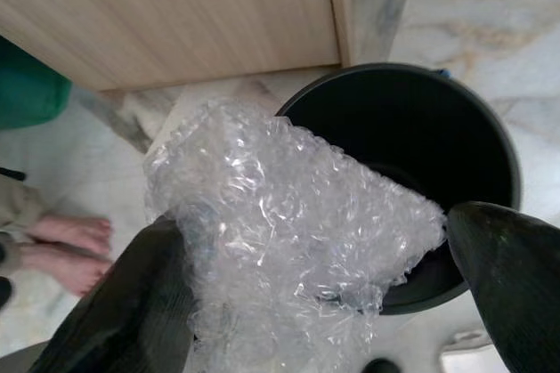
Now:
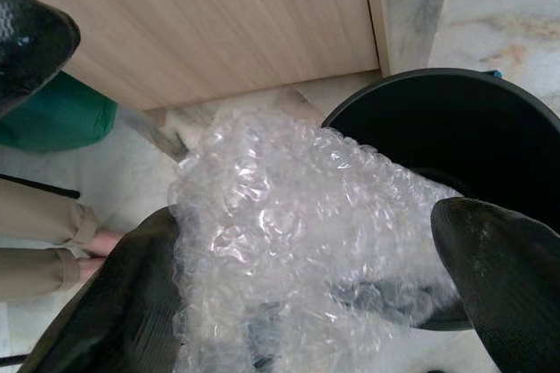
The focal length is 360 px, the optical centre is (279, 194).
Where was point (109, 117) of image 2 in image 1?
[62, 97]
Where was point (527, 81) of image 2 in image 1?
[476, 86]
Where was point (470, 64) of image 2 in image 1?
[425, 65]
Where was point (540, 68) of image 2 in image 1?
[488, 75]
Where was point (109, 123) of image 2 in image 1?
[62, 102]
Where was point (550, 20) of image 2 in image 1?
[498, 31]
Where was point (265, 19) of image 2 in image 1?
[228, 3]
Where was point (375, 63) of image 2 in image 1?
[336, 58]
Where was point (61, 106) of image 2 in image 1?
[7, 80]
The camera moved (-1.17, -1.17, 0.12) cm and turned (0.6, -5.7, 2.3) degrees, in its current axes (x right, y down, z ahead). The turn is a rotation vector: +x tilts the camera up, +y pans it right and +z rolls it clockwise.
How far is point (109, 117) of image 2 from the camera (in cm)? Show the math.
Match in image 1: (62, 97)
Lens distortion: small
Corrected for the turn = (62, 97) rotated by (-0.6, 5.7, -2.3) degrees = (105, 114)
Shift in x = 105 - 109 = -4 px, too small to triangulate
Estimated depth: about 96.2 cm
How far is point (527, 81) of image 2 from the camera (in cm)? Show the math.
Match in image 1: (476, 86)
Lens distortion: small
Corrected for the turn = (476, 86) rotated by (-0.6, 5.7, -2.3) degrees = (520, 75)
Shift in x = 520 - 527 = -7 px, too small to triangulate
Estimated depth: about 63.1 cm
